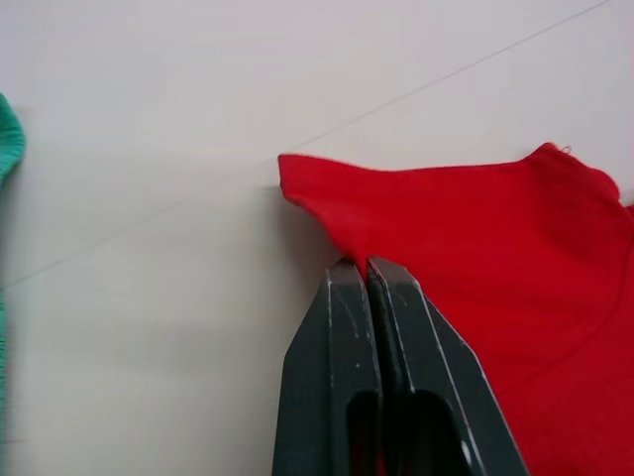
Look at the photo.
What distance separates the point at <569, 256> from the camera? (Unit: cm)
12.6 centimeters.
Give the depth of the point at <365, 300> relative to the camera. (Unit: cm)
6.8 centimeters.
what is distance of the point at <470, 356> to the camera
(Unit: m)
0.061 meters.
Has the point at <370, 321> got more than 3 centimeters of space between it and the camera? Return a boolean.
True
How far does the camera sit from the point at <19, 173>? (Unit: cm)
13.5 centimeters.
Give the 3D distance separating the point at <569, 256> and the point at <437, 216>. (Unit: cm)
4.5 centimeters.
